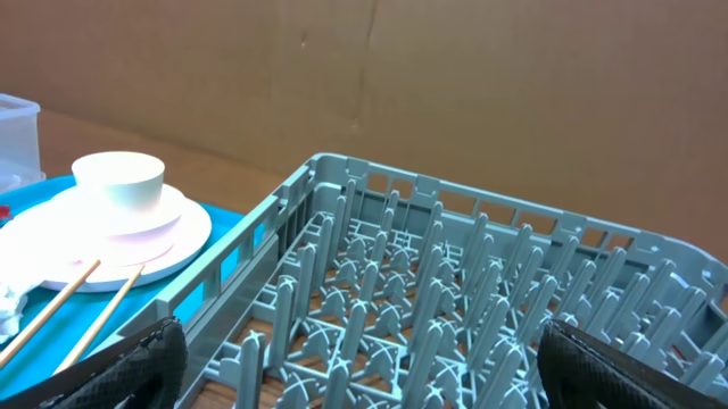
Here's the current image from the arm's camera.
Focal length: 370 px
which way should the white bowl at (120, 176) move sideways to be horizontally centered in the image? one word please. right
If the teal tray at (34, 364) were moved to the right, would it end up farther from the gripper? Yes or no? no
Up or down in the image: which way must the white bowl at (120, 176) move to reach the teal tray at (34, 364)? down
